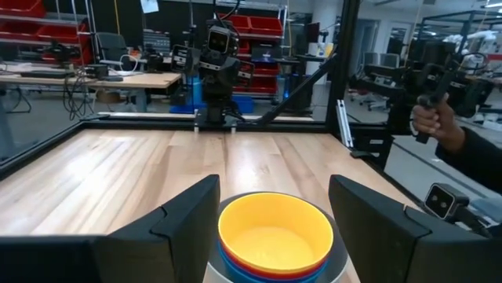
Distance the end effector must still advance to draw level with the yellow bowl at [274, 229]?
Answer: ~6.3 inches
Which way in the onboard image, up or down, gets the tool pointing at the yellow bowl?
Answer: down
